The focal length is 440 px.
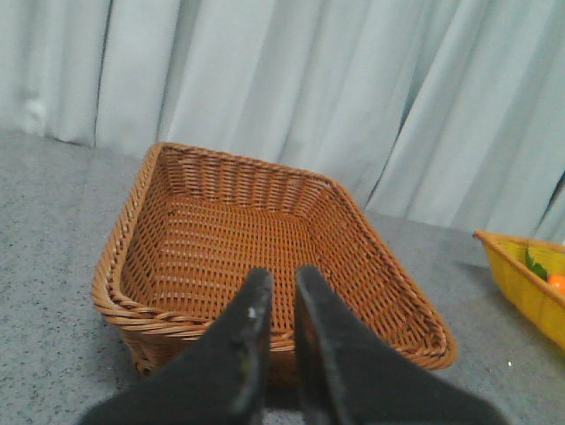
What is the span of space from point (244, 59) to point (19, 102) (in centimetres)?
29.8

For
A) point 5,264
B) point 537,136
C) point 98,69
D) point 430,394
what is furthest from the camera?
point 537,136

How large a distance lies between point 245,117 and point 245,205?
14.4 cm

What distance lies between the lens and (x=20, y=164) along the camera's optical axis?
0.507 m

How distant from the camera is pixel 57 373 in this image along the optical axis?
0.901 feet

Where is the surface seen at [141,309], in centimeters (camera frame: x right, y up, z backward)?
(-7.7, -5.3, -24.3)

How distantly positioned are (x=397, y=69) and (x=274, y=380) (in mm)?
473

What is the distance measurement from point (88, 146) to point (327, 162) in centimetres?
34.3

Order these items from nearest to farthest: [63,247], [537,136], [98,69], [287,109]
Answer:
1. [63,247]
2. [98,69]
3. [287,109]
4. [537,136]

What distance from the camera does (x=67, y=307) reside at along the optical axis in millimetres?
327

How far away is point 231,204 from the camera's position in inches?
21.55

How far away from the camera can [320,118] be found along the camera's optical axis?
65.6 cm

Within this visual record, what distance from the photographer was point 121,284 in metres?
0.272

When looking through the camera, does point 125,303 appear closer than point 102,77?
Yes

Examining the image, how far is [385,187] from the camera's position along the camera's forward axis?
0.706m

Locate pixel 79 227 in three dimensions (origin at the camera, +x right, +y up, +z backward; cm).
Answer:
(-19.5, -1.4, -42.5)

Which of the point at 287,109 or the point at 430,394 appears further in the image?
the point at 287,109

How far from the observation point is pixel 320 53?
62.5 centimetres

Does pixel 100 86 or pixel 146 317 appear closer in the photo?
pixel 146 317

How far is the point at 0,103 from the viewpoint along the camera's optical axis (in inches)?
22.34

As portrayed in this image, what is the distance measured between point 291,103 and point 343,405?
598 millimetres

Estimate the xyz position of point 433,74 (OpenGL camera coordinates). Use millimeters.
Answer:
(219, 200, -632)

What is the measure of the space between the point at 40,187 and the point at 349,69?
1.382 feet
